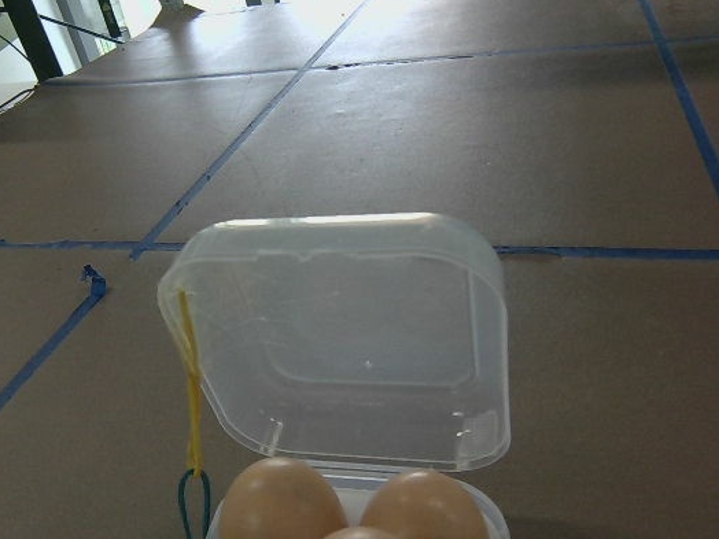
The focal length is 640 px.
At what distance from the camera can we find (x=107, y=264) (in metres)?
0.464

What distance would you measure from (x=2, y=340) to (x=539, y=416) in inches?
13.04

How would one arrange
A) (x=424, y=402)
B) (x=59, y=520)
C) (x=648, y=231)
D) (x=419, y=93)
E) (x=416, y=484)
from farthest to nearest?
1. (x=419, y=93)
2. (x=648, y=231)
3. (x=59, y=520)
4. (x=424, y=402)
5. (x=416, y=484)

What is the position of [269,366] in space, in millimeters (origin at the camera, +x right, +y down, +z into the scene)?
(-32, 35, 227)

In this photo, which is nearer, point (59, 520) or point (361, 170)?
point (59, 520)

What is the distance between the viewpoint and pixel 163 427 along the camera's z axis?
318 millimetres

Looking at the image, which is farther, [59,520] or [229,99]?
[229,99]

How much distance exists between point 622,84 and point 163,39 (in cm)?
77.4

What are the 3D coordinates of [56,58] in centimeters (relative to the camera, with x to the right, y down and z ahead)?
(-47.7, -33.3, 99.4)

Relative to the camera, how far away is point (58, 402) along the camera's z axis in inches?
13.57

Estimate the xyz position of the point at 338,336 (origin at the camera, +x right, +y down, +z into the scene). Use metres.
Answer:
(-0.007, 0.022, 0.213)

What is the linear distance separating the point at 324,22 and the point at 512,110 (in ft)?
1.660

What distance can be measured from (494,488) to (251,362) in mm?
116

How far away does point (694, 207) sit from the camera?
41.3cm

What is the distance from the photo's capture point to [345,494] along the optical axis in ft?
0.726

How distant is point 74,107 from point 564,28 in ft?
2.036

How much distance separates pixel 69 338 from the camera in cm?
39.4

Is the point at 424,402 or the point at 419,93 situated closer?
the point at 424,402

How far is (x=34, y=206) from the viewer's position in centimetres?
57.3

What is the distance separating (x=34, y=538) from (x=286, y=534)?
0.487ft

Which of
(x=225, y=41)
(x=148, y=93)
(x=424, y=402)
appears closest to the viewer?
(x=424, y=402)

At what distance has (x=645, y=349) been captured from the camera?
316 millimetres

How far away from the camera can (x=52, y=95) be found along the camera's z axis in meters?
0.893
